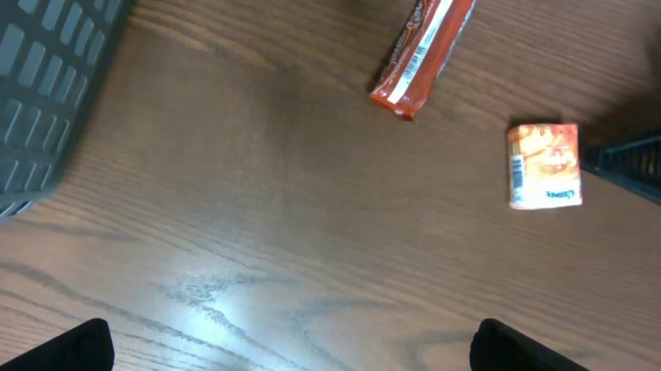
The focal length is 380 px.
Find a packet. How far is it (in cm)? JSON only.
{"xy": [436, 22], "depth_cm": 32.4}
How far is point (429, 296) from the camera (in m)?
0.36
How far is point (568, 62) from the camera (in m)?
0.36
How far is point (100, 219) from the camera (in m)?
0.34
